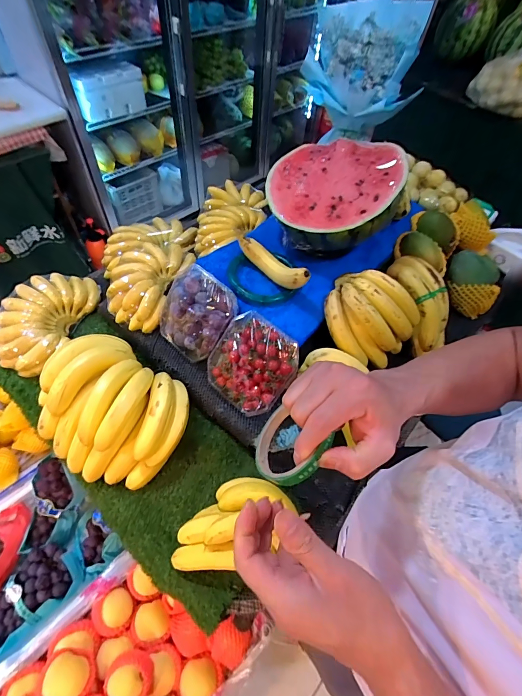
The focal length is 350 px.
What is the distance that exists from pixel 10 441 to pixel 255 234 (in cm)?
89.0

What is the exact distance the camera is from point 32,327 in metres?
0.696

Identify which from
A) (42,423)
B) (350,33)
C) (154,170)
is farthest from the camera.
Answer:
(154,170)

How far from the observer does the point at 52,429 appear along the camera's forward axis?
57.7cm

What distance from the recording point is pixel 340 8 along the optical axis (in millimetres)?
924

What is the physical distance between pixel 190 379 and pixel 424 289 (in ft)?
1.650

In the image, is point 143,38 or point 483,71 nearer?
point 483,71

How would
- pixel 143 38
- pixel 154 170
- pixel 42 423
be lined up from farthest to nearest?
pixel 154 170, pixel 143 38, pixel 42 423

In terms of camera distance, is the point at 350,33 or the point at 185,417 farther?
the point at 350,33

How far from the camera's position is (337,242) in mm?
674

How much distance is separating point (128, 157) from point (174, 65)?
0.521m

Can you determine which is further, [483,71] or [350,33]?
[483,71]

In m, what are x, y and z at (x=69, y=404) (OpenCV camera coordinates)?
(-0.316, 0.093, 0.570)

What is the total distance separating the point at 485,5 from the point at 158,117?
5.110ft

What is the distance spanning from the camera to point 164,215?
2.223 m

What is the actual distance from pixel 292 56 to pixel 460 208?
1.897m

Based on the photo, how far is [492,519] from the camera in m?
0.273

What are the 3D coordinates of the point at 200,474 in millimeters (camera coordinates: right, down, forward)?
(-104, 219, 598)

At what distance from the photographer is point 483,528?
10.62 inches

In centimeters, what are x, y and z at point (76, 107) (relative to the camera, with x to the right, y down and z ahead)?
(-84.4, -109.9, 157.6)

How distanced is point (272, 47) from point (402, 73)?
4.324 ft

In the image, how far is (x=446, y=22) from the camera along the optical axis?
1.323 metres

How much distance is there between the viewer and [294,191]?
2.290 ft
